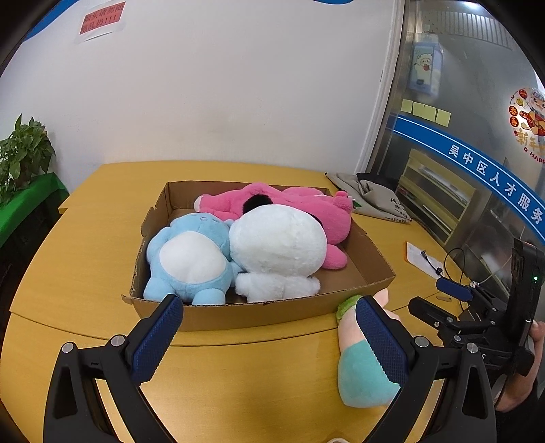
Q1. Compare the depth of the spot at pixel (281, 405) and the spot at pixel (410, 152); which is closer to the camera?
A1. The spot at pixel (281, 405)

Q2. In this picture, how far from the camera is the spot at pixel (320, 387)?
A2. 23.9 cm

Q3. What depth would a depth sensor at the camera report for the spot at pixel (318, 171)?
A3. 101.2 cm

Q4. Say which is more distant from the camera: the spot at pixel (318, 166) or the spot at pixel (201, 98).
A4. The spot at pixel (318, 166)

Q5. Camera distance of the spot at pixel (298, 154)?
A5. 93.2 cm

